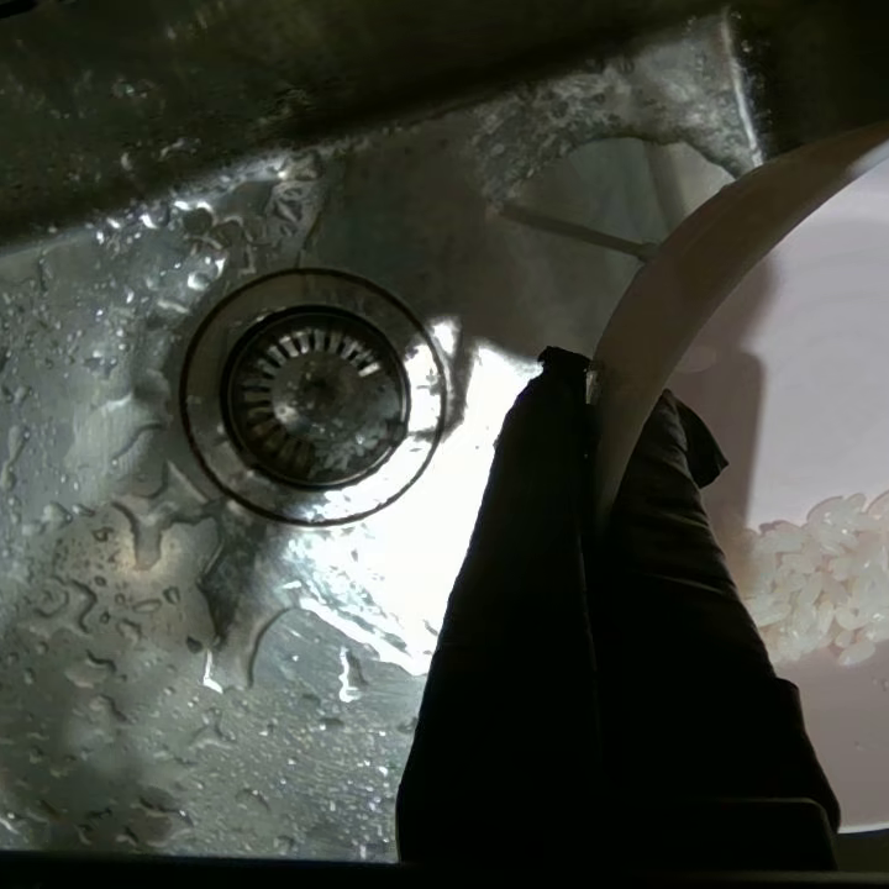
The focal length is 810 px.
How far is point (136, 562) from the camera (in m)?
0.373
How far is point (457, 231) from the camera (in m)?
0.365
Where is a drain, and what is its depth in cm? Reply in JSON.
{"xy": [314, 372], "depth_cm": 36.8}
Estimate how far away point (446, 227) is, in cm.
36.3
